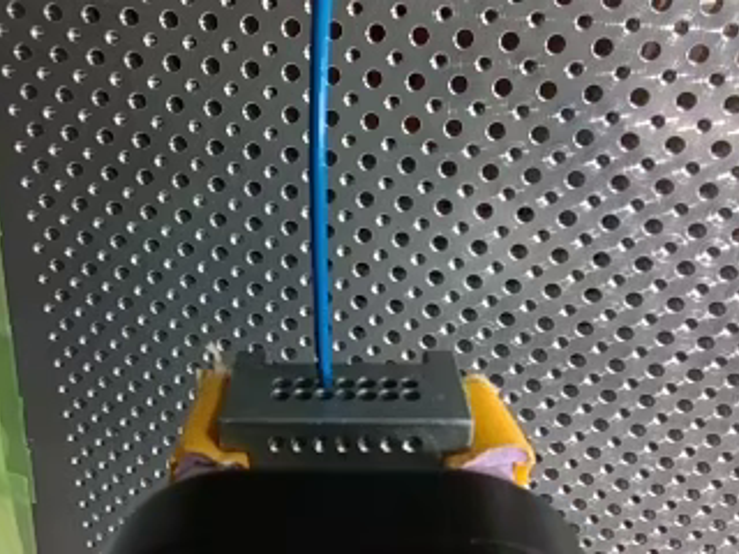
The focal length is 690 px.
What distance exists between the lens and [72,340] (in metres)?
0.427

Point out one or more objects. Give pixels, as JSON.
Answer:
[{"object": "dark connector", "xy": [345, 405]}, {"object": "blue cable", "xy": [322, 174]}]

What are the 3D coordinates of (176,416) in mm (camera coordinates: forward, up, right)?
(442, -90, -125)

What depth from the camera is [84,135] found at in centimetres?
36.6

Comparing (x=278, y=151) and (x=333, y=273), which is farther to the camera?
(x=333, y=273)

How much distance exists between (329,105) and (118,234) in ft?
0.473

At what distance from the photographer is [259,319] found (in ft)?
1.319

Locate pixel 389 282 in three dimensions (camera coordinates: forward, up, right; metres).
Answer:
(0.379, -0.003, 0.011)

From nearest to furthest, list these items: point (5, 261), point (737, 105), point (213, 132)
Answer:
point (737, 105) < point (213, 132) < point (5, 261)

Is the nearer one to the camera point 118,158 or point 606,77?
point 606,77

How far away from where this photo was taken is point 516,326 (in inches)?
14.96

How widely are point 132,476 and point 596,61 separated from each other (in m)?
0.384

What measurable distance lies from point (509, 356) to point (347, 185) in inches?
5.15

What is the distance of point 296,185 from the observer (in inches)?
14.24

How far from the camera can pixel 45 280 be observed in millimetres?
409

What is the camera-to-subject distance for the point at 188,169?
36.6 cm

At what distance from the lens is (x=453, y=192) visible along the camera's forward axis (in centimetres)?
35.2

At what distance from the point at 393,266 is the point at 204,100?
12.9 centimetres
